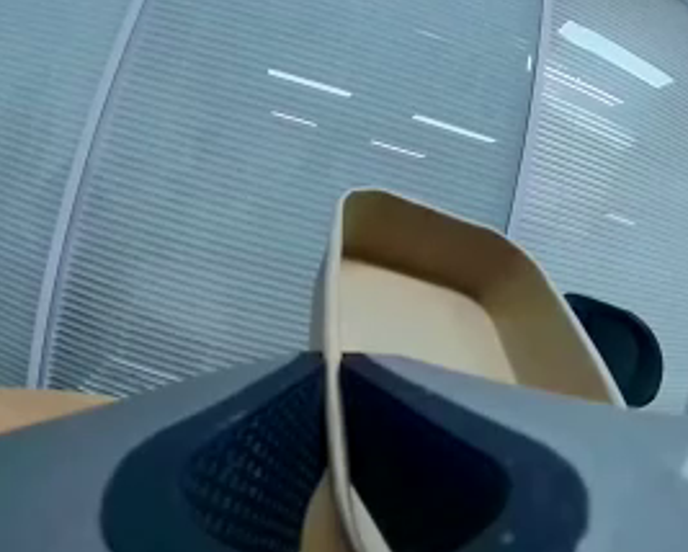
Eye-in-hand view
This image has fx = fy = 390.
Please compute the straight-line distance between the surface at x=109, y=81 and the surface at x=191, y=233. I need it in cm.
41.0
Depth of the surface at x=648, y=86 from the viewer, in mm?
963
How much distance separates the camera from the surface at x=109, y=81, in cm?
72.7
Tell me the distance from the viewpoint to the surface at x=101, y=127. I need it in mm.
757
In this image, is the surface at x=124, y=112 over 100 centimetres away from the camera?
Nope
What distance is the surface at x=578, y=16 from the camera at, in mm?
884
